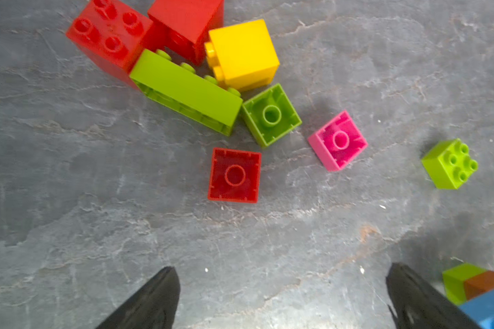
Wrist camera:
[request] Which horizontal and vertical shift centers the end effector on the red square lego brick seen at x=236, y=165?
[reply] Left: 2.9 centimeters and up: 1.3 centimeters.
[request] Figure out the distance from the fingertips to the green brick seen at x=171, y=84.
[reply] 11.7 centimeters.
